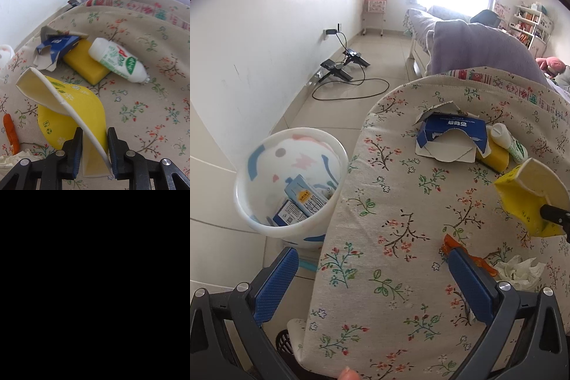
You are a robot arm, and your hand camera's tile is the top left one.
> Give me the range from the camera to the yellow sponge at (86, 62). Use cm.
18.1
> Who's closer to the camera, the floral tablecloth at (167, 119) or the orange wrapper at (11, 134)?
orange wrapper
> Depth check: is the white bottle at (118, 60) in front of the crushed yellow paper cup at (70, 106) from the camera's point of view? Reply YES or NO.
NO
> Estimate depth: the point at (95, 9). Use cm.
18.5
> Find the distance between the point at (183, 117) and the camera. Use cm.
17.2
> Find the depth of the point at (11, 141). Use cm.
13.1
